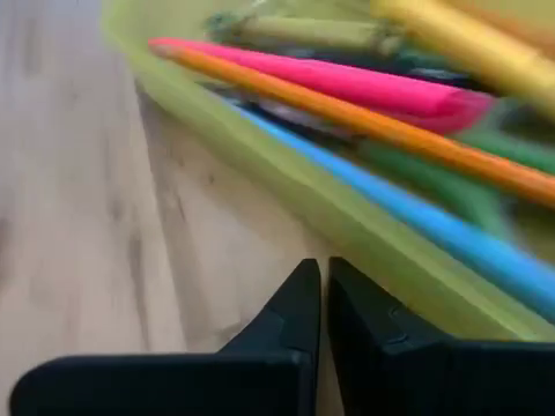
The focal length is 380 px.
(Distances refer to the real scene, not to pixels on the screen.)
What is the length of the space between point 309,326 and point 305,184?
60mm

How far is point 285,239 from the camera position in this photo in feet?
0.399

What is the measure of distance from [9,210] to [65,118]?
50 millimetres

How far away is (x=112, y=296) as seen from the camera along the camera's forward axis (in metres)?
0.121

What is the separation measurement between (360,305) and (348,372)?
0.051 feet

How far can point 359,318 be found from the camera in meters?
0.069

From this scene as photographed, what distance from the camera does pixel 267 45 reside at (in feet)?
0.522

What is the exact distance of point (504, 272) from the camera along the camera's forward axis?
0.310 ft

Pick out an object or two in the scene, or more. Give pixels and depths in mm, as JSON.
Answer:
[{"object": "pink pen", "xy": [335, 79], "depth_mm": 125}, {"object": "blue pen", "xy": [451, 237], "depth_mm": 101}, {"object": "orange pencil", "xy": [428, 145], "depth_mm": 111}]

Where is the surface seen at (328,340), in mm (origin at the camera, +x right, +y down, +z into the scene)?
(13, 34, 97)

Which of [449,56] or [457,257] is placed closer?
[457,257]

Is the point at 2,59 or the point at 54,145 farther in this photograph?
the point at 2,59

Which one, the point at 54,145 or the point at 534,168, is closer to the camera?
the point at 534,168

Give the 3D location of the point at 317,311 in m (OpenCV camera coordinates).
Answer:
(0.008, 0.020, 0.074)

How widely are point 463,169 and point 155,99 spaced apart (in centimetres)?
12.8

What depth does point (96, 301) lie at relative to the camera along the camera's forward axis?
12.2 cm

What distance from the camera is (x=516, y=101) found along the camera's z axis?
0.120 m

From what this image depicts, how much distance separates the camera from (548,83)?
0.113 meters
